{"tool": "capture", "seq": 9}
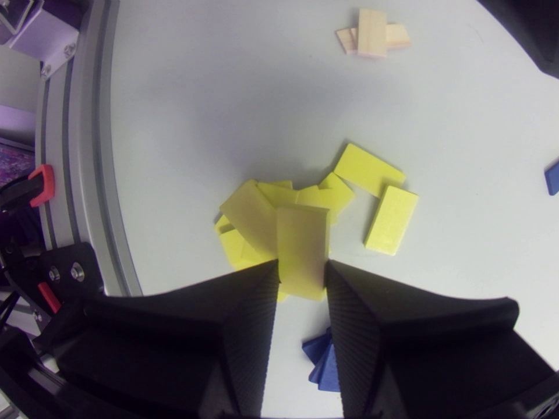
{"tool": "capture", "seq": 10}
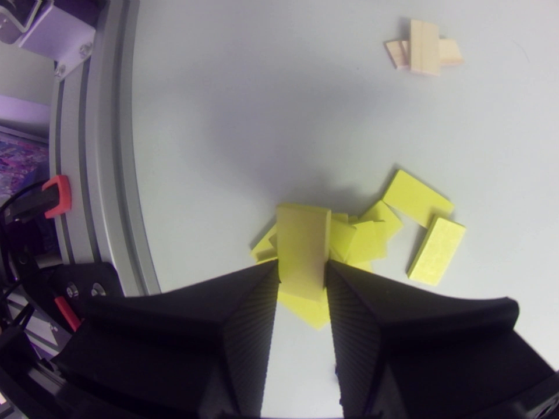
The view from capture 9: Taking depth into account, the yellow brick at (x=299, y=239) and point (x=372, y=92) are 10.8 cm apart.
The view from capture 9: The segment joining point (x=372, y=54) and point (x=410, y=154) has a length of 7.0 cm.
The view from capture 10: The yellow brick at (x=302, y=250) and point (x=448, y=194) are 9.5 cm apart.
